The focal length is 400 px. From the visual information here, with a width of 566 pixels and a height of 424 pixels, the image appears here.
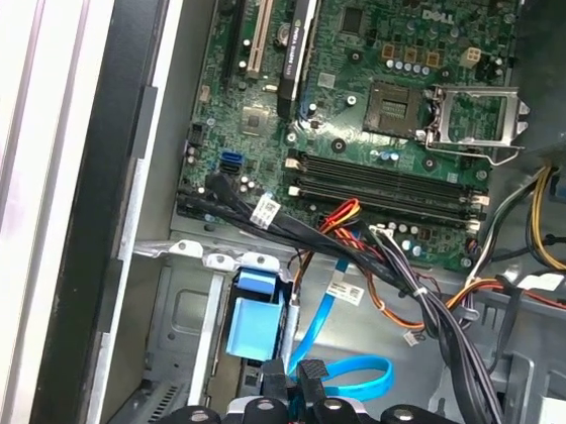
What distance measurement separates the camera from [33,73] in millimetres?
340

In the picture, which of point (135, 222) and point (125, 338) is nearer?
point (135, 222)

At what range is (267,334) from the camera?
0.18m

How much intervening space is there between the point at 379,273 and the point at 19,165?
31.0 cm

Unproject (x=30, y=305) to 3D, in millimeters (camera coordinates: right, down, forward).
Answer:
(-216, 80, 330)

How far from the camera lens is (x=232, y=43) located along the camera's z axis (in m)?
0.32

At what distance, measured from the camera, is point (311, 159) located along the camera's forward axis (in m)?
0.32

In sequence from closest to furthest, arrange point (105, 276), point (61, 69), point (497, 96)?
point (105, 276), point (497, 96), point (61, 69)

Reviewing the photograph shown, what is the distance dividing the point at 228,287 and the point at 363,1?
0.27 meters

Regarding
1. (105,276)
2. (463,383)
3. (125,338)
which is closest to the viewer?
(105,276)

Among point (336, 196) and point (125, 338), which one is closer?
point (125, 338)

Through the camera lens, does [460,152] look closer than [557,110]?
No

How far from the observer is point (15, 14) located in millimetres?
341

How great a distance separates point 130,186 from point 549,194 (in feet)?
1.10

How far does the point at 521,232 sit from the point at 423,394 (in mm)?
157

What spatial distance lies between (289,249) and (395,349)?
0.12m

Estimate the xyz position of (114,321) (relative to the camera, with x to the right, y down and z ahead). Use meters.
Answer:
(-0.073, 0.047, 0.169)

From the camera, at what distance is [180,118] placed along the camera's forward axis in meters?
0.29

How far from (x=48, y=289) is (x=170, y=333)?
11.3 centimetres

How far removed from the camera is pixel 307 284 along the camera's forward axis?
336mm

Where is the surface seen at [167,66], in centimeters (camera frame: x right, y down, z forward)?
(-5.1, -6.4, 17.5)

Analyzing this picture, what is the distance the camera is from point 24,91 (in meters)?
0.34

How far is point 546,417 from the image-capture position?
7.04 inches
